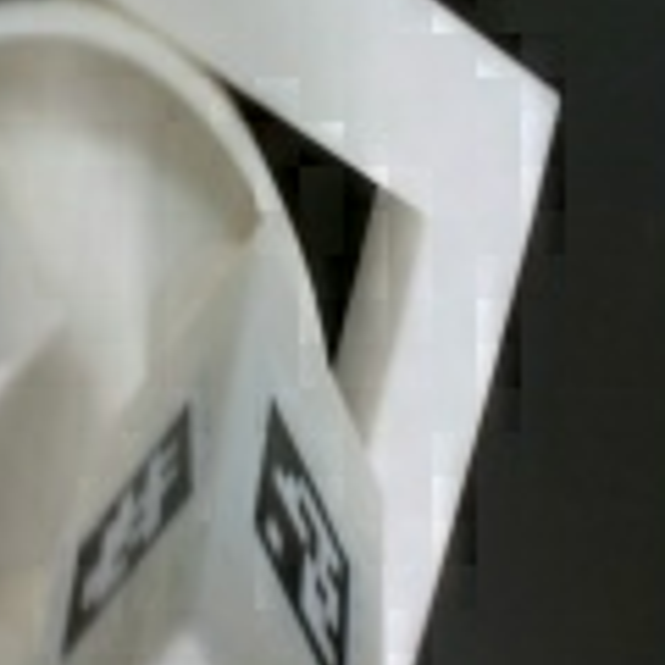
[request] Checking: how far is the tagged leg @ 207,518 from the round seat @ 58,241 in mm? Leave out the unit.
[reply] 85
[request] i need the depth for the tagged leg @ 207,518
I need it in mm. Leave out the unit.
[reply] 95
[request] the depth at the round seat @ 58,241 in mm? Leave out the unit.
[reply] 167
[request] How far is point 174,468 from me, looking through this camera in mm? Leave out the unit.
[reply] 112
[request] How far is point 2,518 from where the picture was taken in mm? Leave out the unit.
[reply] 174
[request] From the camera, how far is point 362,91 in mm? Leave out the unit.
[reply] 153
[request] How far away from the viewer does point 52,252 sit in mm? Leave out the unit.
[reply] 167
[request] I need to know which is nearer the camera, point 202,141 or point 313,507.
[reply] point 313,507
